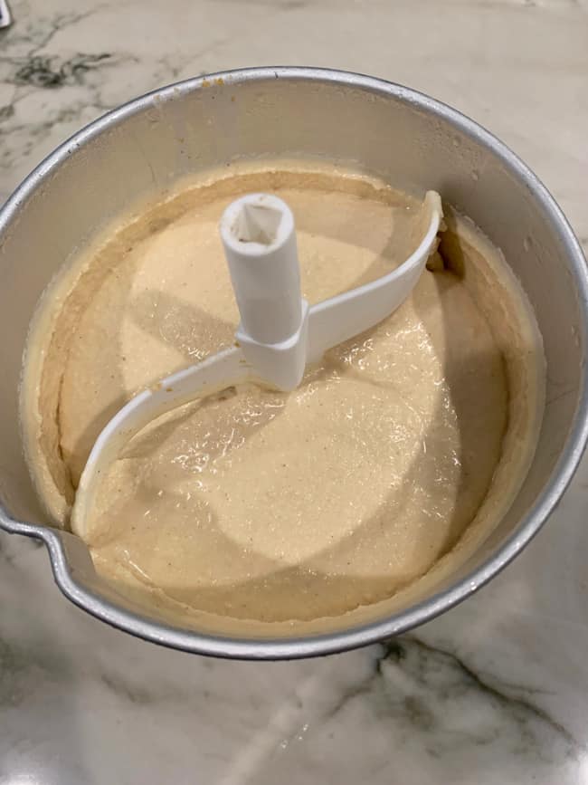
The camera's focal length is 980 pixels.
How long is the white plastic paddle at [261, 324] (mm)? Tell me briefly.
About 142 millimetres.

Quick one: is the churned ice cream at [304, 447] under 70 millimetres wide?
nope

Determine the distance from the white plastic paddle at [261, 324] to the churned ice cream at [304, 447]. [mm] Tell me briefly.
~55 millimetres

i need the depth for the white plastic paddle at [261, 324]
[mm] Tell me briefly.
I'd estimate 268 millimetres.

